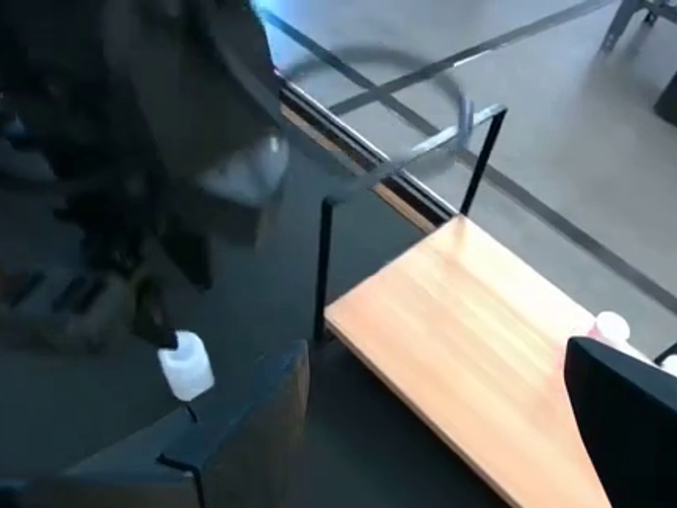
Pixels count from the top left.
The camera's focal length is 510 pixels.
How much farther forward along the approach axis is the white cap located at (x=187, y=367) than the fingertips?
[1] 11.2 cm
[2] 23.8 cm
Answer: 2
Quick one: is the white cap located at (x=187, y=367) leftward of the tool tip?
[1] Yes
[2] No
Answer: 1
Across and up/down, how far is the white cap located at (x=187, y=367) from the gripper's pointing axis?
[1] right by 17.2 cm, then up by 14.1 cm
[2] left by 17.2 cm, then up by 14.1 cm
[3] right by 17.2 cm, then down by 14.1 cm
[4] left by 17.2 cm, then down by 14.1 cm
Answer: 4
